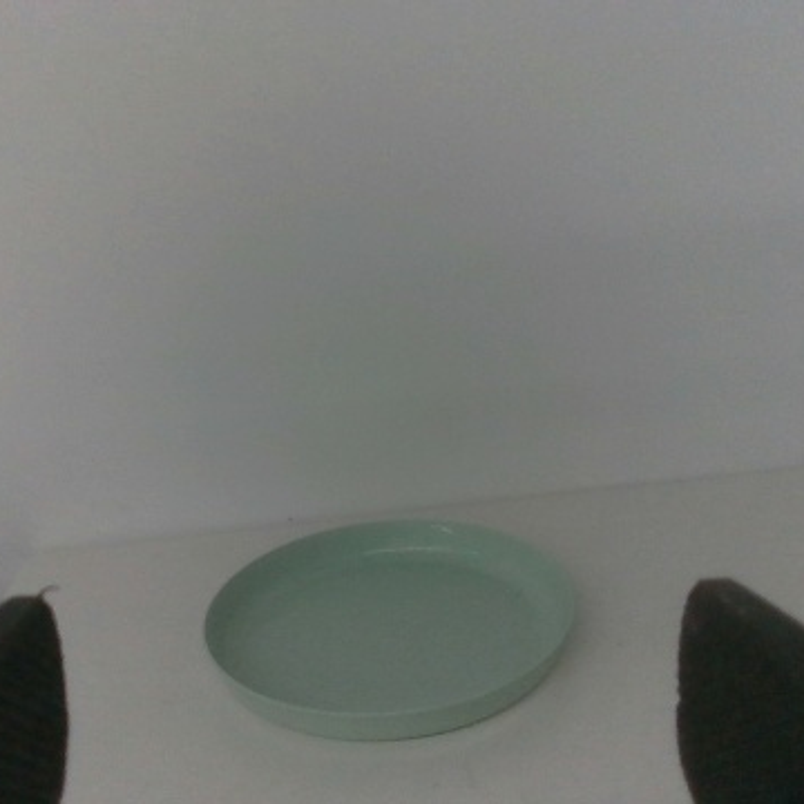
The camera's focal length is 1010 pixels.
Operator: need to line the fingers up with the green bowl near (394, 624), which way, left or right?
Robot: Right.
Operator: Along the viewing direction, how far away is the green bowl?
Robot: Approx. 0.533 metres.
